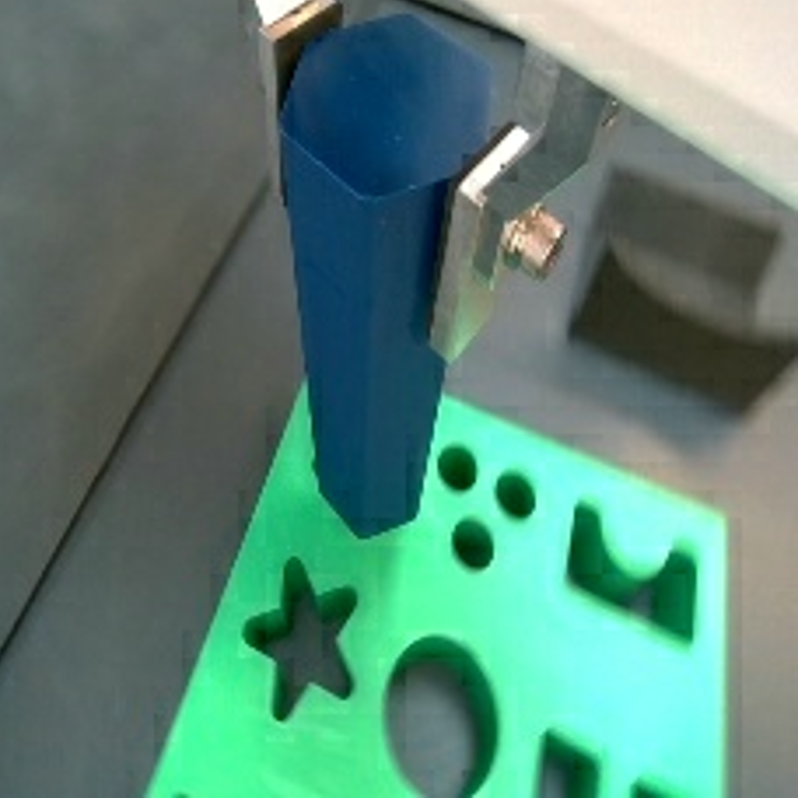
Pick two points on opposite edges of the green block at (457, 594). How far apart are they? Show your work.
True size ≈ 24.6 cm
Edges: (225, 594), (726, 594)
Size in pixels = 726 - 225 = 501 px
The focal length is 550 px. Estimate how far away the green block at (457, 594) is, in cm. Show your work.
Depth = focal length × true size / size in pixels = 550 × 24.6 / 501 = 27.0 cm
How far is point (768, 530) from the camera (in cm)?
32.8
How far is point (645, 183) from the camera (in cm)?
39.2
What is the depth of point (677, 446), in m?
0.35
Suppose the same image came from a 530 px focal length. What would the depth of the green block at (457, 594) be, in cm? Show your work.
Depth = focal length × true size / size in pixels = 530 × 24.6 / 501 = 26.0 cm
